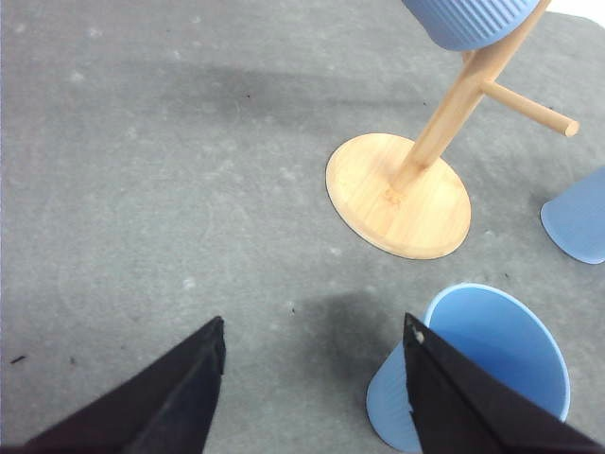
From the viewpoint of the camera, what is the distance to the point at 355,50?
573mm

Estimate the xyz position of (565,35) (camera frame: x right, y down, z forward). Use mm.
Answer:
(482, -367, 827)

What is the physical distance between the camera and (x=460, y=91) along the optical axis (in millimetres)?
327

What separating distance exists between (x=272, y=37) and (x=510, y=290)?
399mm

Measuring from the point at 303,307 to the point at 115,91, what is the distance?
0.271 metres

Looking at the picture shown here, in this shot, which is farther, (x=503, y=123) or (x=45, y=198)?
(x=503, y=123)

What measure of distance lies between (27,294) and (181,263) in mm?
98

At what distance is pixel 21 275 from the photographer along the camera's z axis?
0.940 feet

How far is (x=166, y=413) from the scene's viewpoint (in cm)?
8.4

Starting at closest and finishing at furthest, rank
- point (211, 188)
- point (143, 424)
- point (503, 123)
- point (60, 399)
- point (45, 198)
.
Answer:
point (143, 424) < point (60, 399) < point (45, 198) < point (211, 188) < point (503, 123)

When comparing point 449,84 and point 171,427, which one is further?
point 449,84

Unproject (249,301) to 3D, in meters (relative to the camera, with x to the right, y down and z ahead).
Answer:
(-0.049, 0.056, 0.323)

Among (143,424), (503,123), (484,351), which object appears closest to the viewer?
(143,424)

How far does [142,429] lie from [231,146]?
13.97 inches

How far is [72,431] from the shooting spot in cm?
7.3

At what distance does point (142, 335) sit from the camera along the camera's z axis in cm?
28.7

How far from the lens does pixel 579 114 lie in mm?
652

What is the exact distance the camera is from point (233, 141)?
413 mm

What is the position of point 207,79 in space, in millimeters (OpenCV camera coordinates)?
(-113, -154, 453)

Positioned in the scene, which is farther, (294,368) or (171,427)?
(294,368)

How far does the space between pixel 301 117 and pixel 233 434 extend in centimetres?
31.6

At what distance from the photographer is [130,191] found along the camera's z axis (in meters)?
0.349

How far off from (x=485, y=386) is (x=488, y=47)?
27.1 cm
